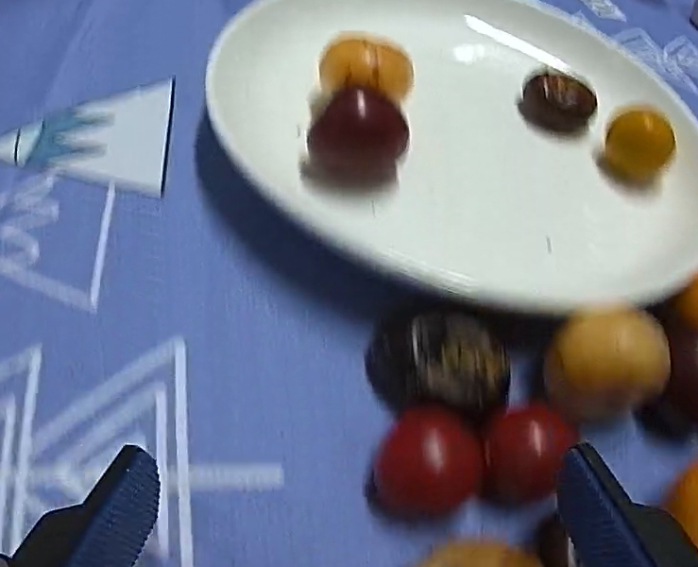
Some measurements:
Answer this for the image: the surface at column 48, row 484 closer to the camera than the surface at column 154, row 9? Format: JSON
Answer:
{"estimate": true}
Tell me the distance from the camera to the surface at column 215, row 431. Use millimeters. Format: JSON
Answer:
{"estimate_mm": 175}
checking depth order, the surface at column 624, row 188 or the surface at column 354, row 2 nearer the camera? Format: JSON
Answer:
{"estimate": "surface at column 624, row 188"}
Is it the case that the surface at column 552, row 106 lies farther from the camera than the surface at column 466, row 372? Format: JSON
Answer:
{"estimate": true}
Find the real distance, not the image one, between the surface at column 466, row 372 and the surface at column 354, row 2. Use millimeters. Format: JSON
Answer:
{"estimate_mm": 242}
